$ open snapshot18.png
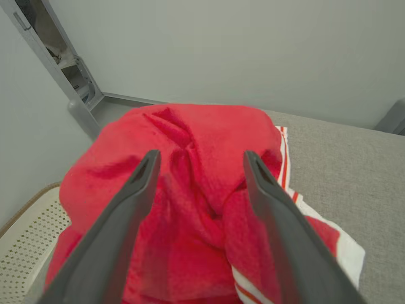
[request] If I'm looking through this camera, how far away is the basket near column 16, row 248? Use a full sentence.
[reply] The estimated depth of the basket near column 16, row 248 from the camera is 39.8 cm.
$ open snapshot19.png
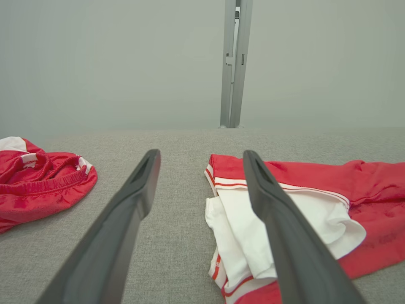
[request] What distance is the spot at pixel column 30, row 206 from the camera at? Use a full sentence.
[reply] The spot at pixel column 30, row 206 is at a depth of 23.2 cm.
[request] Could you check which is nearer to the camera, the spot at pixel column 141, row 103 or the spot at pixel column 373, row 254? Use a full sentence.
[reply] Of the spot at pixel column 141, row 103 and the spot at pixel column 373, row 254, the lower depth value goes to the spot at pixel column 373, row 254.
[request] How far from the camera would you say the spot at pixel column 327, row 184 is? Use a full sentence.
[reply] Seen from the camera, the spot at pixel column 327, row 184 lies at a depth of 27.1 cm.
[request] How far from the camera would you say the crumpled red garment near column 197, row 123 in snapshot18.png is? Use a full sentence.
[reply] The crumpled red garment near column 197, row 123 in snapshot18.png appears at a camera distance of 14.5 cm.
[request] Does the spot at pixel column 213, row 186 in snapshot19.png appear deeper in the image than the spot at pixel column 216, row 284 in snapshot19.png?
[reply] Yes.
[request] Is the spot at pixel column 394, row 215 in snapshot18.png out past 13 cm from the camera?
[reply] Yes.
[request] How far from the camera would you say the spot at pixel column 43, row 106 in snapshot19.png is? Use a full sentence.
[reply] Seen from the camera, the spot at pixel column 43, row 106 in snapshot19.png lies at a depth of 73.5 cm.
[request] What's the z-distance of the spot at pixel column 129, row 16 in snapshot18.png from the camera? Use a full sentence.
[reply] The estimated depth of the spot at pixel column 129, row 16 in snapshot18.png from the camera is 52.8 cm.
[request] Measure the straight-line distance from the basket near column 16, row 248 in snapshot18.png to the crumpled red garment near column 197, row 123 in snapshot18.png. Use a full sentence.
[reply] distance from the basket near column 16, row 248 in snapshot18.png to the crumpled red garment near column 197, row 123 in snapshot18.png is roughly 51.0 cm
